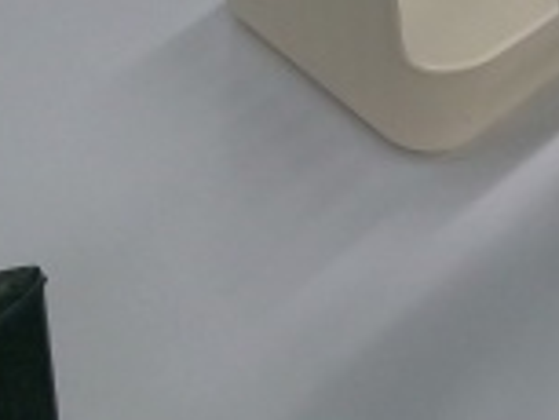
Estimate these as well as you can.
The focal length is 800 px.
Give me the direct distance from the spot at pixel (71,60) to the spot at pixel (425,301). I need it in cm. Reply in plain English.
=> I get 17.8 cm.
whether the spot at pixel (363,231) is farther from the viewer than the spot at pixel (71,60)
=> no
The spot at pixel (480,20) is how far from the camera, in cm? Reply in plain English.
=> It's roughly 31.3 cm from the lens.
i need the depth for the spot at pixel (155,341)
I need it in cm. Reply in plain English.
=> Roughly 24.7 cm from the viewpoint.
How far apart are the spot at pixel (480,20) and the spot at pixel (195,96) in real space, point to point, in cm? Reply in plain English.
=> That's roughly 11.6 cm.
Which object has the greater depth, the spot at pixel (312,85) or the spot at pixel (425,301)? Reply in plain English.
=> The spot at pixel (312,85) lies farther out.
How far is the spot at pixel (155,341) located from the spot at pixel (312,85), in cm? Reply in plain English.
=> approx 11.8 cm
please estimate depth for the spot at pixel (195,96)
I need it in cm. Reply in plain English.
=> Depth: 30.9 cm.
